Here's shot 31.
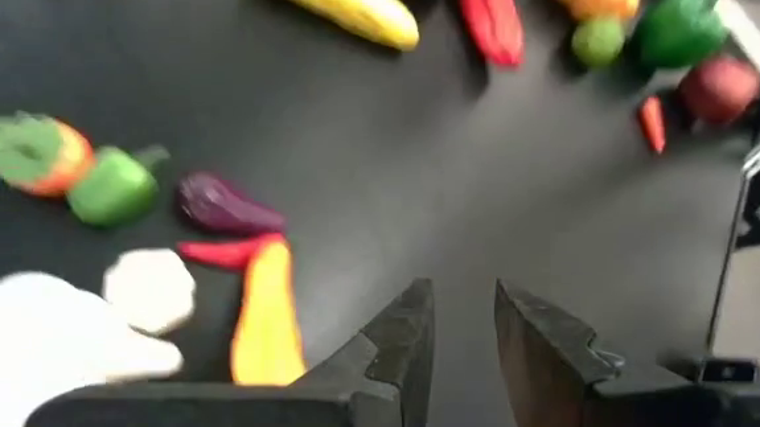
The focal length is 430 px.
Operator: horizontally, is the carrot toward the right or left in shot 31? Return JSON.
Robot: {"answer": "right"}
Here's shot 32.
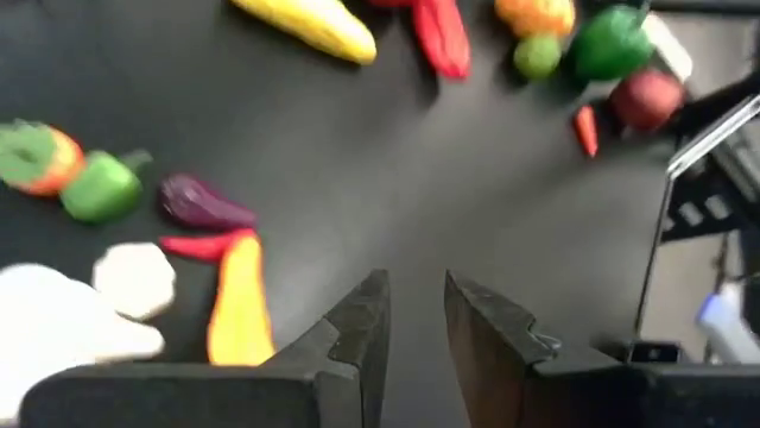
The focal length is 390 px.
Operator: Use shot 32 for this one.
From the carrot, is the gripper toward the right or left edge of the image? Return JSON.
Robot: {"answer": "left"}
